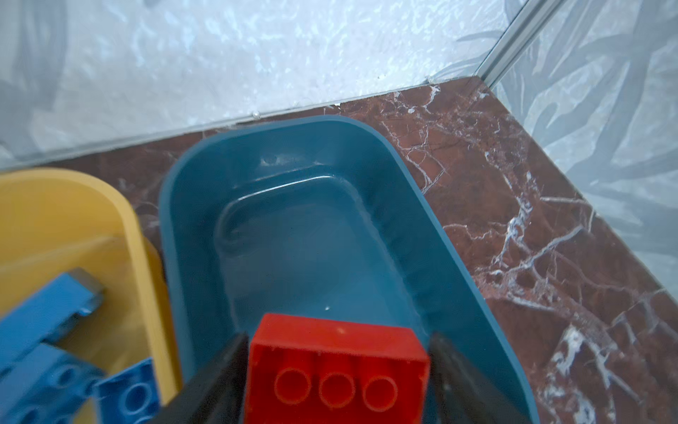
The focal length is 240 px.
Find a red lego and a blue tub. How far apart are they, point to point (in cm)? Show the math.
Red lego: at (330, 371), depth: about 7.2 cm
Blue tub: at (300, 227), depth: about 21.1 cm
Gap across the image: about 4.5 cm
Depth gap = 21.1 - 7.2 = 13.9 cm
Total distance = sqrt(gap across the image^2 + depth gap^2) = sqrt(4.5^2 + 13.9^2) = 14.6 cm
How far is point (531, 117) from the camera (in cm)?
40.3
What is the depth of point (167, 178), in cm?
13.9
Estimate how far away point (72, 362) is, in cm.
12.2
